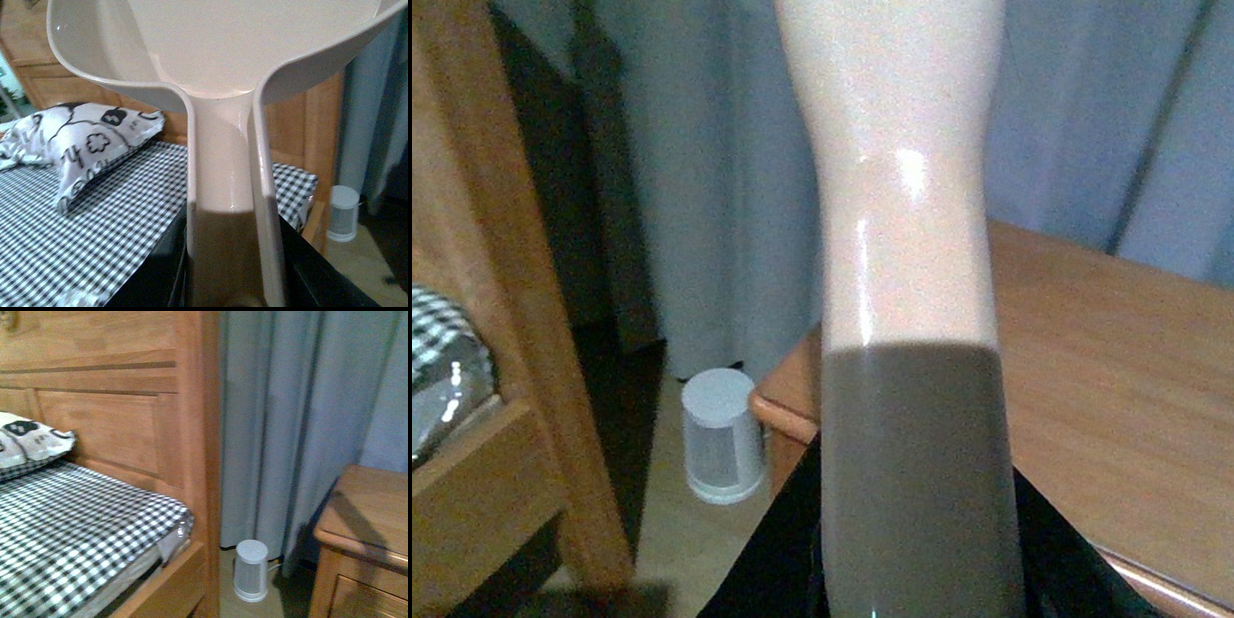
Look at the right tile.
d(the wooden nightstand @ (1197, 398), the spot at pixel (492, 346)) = 55.3 centimeters
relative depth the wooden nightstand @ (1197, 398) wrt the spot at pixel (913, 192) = 41.0 centimeters
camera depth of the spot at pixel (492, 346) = 49.6 centimeters
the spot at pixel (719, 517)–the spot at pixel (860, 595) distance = 76.2 centimeters
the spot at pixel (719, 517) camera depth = 78.5 centimeters
